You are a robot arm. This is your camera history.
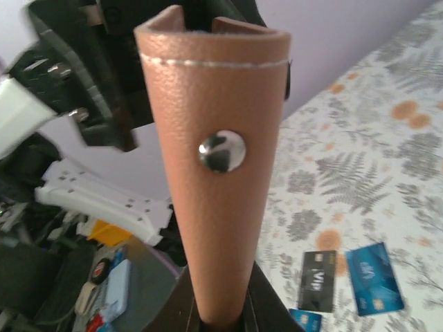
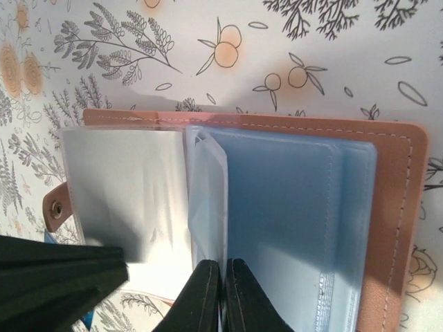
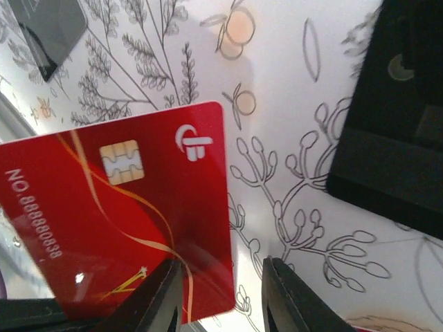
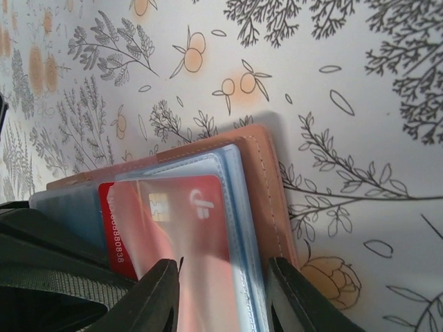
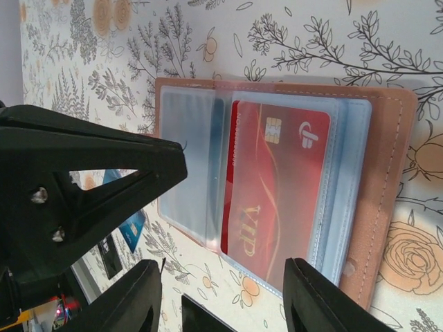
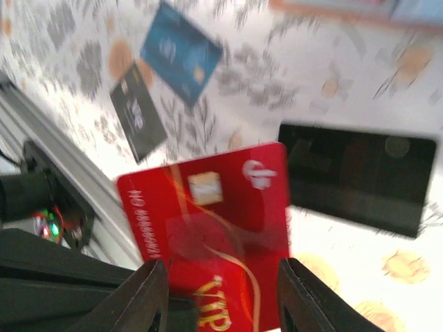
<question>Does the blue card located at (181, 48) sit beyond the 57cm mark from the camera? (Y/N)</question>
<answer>N.</answer>
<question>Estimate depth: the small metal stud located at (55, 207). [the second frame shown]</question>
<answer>About 16.1cm.</answer>
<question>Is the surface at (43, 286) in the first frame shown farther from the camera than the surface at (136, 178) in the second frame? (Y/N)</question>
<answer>Y.</answer>
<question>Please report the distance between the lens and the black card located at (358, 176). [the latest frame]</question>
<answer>About 16.6cm.</answer>
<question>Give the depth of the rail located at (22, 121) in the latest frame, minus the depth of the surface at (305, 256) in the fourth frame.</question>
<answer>37.0cm.</answer>
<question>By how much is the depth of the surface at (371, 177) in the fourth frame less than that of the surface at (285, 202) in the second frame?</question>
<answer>2.6cm.</answer>
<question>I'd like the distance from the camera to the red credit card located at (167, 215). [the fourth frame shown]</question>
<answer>About 11.7cm.</answer>
